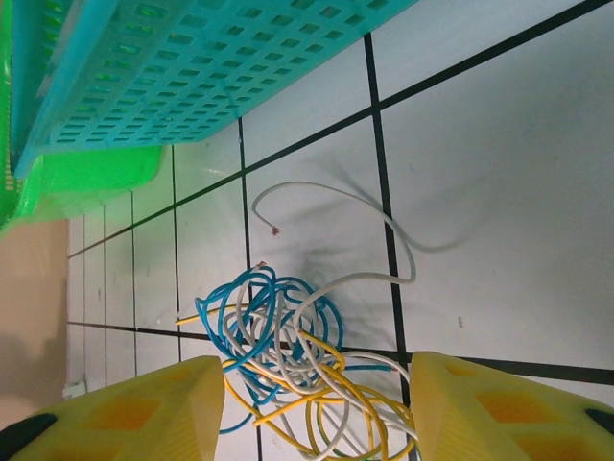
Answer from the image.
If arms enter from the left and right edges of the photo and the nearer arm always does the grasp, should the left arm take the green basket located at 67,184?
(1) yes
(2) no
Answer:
(1) yes
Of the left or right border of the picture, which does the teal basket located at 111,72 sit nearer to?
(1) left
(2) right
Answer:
(1) left
